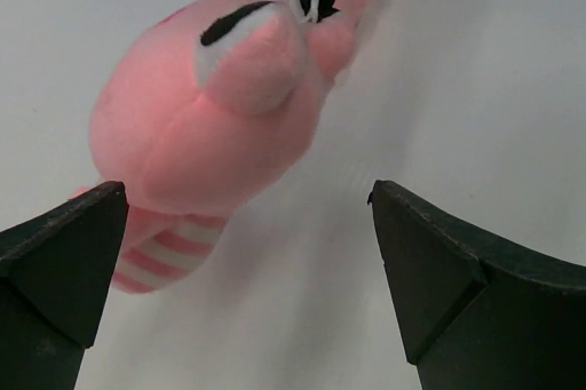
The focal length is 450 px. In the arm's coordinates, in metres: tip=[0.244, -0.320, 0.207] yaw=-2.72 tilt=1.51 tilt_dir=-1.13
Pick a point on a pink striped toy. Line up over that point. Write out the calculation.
Pink striped toy: at (207, 103)
Where the gripper would land: (320, 325)
Gap right in the picture ≈ -0.010 m
Gap up in the picture ≈ 0.023 m
Picture right, in the arm's axes = (cos(yaw), sin(yaw)) = (cos(-2.72), sin(-2.72)) = (-0.912, -0.409)
Picture up, in the arm's axes = (-sin(yaw), cos(yaw)) = (0.409, -0.912)
Move = gap right * picture right + gap up * picture up = -0.010 * (-0.912, -0.409) + 0.023 * (0.409, -0.912) = (0.019, -0.017) m
Target = tip + move = (0.244, -0.320) + (0.019, -0.017) = (0.263, -0.337) m
Distance to move = sqrt(0.019^2 + (-0.017)^2) = 0.025 m
Lined up already (within 0.02 m)? 0.025 >= 0.02, so no
